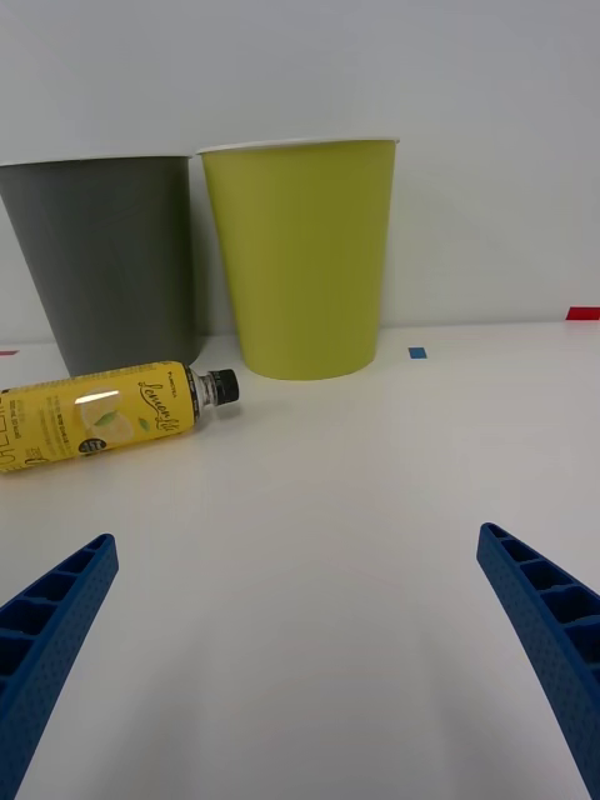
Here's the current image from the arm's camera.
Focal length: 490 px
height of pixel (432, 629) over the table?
about 0.0 cm

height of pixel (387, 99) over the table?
about 27.5 cm

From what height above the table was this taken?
about 20.5 cm

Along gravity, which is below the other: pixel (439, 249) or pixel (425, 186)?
pixel (439, 249)

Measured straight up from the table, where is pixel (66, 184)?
about 20.7 cm

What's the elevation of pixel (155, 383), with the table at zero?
about 5.5 cm

